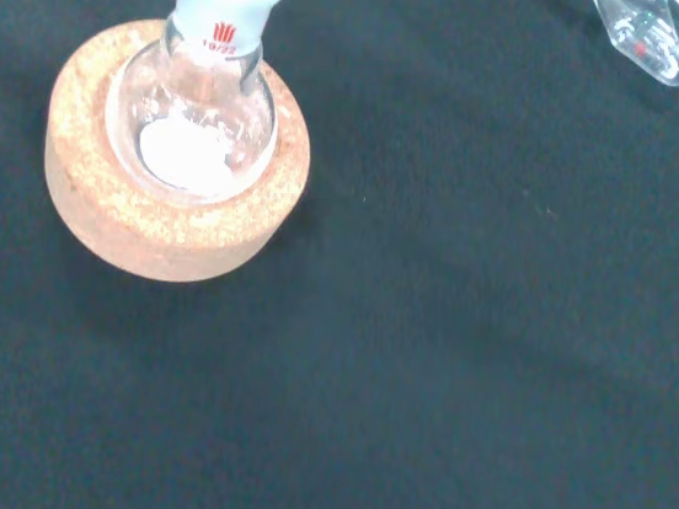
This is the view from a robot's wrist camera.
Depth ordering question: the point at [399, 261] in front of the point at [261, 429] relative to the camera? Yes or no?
no

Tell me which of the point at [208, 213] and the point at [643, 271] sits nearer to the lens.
the point at [208, 213]

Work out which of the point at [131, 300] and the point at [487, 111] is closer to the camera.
the point at [131, 300]

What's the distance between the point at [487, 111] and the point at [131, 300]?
17.7cm

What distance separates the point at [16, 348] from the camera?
21.8cm

